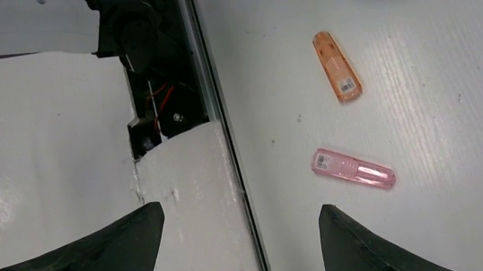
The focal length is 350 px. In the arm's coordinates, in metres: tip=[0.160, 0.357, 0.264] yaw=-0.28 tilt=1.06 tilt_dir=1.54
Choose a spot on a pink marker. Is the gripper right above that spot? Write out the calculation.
Pink marker: pixel (329, 163)
Going straight down, the gripper lands at: (344, 214)
Gap right in the image ≈ -0.011 m
Gap up in the image ≈ 0.053 m
Image right, in the arm's axes = (cos(yaw), sin(yaw)) = (cos(-0.28), sin(-0.28)) = (0.961, -0.276)
Image up, in the arm's axes = (-sin(yaw), cos(yaw)) = (0.276, 0.961)
Move = gap right × image right + gap up × image up = -0.011 × (0.961, -0.276) + 0.053 × (0.276, 0.961) = (0.004, 0.054) m
Target = tip + move = (0.160, 0.357) + (0.004, 0.054) = (0.164, 0.411) m
Length of the move = √(0.004² + 0.054²) = 0.054 m
Lined up (within 0.02 m)? 0.054 ≥ 0.02, so no
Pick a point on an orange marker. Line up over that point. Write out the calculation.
Orange marker: pixel (346, 83)
Going straight down, the gripper lands at: (344, 214)
Gap right in the image ≈ 0.010 m
Gap up in the image ≈ 0.136 m
Image right, in the arm's axes = (cos(yaw), sin(yaw)) = (cos(-0.28), sin(-0.28)) = (0.961, -0.276)
Image up, in the arm's axes = (-sin(yaw), cos(yaw)) = (0.276, 0.961)
Move = gap right × image right + gap up × image up = 0.010 × (0.961, -0.276) + 0.136 × (0.276, 0.961) = (0.047, 0.128) m
Target = tip + move = (0.160, 0.357) + (0.047, 0.128) = (0.207, 0.485) m
Length of the move = √(0.047² + 0.128²) = 0.136 m
Lined up before the move (within 0.02 m)? 0.136 ≥ 0.02, so no
